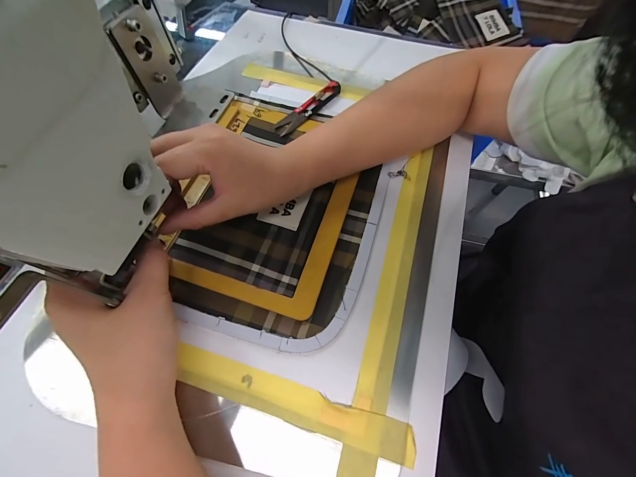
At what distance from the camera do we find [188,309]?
0.23 meters

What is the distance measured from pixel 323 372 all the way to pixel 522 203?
1350 millimetres

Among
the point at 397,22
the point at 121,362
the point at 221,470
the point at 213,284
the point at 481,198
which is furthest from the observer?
the point at 481,198

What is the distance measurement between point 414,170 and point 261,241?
0.567 feet

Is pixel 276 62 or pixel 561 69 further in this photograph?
pixel 276 62

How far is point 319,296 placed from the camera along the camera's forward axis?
234 mm

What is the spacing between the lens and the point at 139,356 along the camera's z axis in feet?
0.53

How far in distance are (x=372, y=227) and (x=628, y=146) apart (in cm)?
18.7

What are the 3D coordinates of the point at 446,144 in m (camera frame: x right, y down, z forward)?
(0.138, -0.101, 0.297)

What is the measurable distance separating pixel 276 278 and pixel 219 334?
0.205 feet

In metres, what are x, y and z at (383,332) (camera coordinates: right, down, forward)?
(0.052, 0.075, 0.221)

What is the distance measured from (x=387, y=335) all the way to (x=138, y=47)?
341 millimetres

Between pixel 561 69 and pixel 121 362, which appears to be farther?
pixel 561 69

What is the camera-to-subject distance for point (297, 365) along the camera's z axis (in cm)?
21.1

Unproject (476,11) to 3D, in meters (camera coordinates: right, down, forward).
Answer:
(0.292, -0.417, 0.509)

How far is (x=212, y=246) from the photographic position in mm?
250

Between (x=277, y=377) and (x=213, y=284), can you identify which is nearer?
(x=277, y=377)

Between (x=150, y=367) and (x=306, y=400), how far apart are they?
0.11m

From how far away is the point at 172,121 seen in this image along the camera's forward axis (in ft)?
1.00

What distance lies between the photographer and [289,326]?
222 millimetres

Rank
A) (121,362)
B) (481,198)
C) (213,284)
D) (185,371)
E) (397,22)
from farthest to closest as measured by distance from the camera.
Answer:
1. (481,198)
2. (397,22)
3. (213,284)
4. (185,371)
5. (121,362)

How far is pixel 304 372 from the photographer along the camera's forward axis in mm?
208

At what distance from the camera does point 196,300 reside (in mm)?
231
